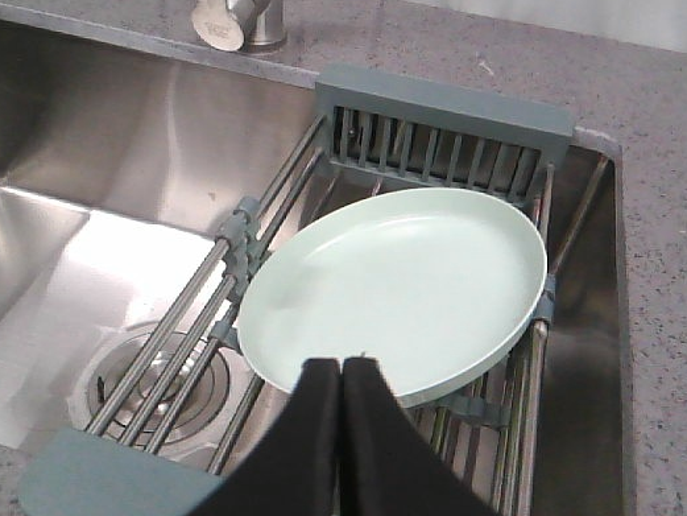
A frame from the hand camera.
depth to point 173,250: 63.6 cm.
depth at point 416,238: 43.6 cm.
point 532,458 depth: 28.2 cm.
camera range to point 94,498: 23.8 cm.
